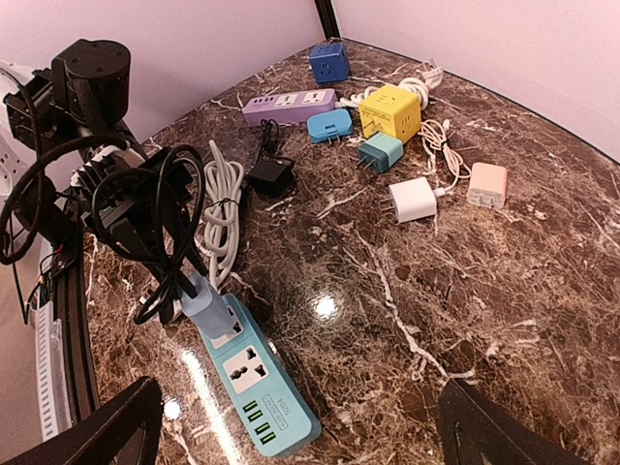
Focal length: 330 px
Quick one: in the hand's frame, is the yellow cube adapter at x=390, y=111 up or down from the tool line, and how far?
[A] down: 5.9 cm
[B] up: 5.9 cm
B
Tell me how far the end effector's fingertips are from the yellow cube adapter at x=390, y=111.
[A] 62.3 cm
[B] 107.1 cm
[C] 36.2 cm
C
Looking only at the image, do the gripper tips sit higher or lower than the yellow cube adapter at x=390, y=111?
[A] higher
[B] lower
B
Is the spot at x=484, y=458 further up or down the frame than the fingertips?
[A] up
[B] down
B
